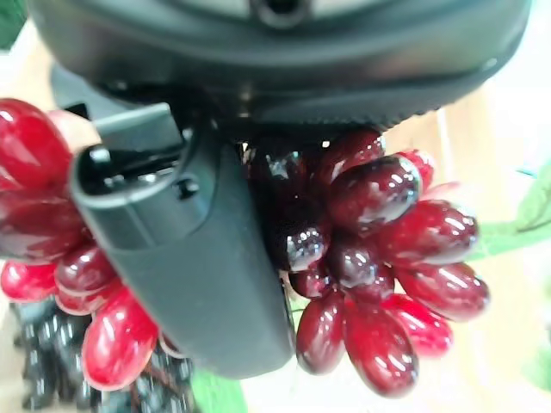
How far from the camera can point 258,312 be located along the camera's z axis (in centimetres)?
7.1

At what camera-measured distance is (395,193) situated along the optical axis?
0.07 meters

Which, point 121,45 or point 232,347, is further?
point 232,347

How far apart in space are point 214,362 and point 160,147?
6.4cm

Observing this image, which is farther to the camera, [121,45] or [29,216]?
[29,216]

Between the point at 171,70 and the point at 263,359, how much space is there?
82 mm

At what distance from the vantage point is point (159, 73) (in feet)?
0.15

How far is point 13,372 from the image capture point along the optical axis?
0.19 m

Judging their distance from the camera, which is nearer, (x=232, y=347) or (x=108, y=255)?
(x=108, y=255)

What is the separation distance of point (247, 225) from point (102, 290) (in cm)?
6.2

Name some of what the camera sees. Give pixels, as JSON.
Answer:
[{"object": "red grapes", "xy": [387, 232]}]

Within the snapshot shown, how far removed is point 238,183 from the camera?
0.201 feet

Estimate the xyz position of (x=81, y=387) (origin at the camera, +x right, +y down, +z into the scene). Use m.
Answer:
(-0.141, 0.128, 0.189)

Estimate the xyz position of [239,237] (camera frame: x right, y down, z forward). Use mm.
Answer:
(-8, 5, 60)

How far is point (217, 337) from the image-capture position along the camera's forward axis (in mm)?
71

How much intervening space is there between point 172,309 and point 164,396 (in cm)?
19.3

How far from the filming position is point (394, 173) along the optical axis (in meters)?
0.07

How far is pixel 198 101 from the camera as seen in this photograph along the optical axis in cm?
5.4
